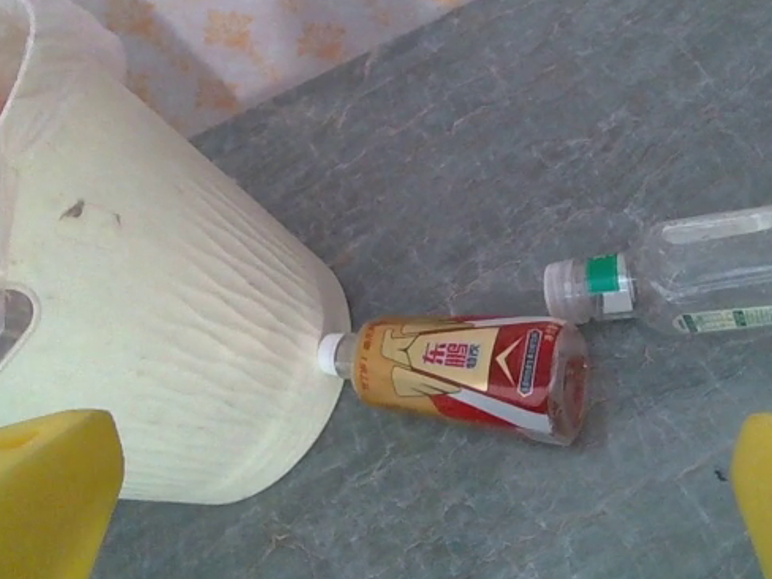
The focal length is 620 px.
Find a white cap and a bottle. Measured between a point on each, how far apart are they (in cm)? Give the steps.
White cap: pixel (329, 344), depth ≈ 44.0 cm
Bottle: pixel (755, 268), depth ≈ 32.5 cm
Gap across the image ≈ 25.1 cm
Depth gap = 44.0 − 32.5 = 11.5 cm
Total distance = √(gap across the image² + depth gap²) = √(25.1² + 11.5²) = 27.6 cm
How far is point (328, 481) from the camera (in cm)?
43.8
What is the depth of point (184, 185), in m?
0.35
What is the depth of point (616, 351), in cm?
39.1
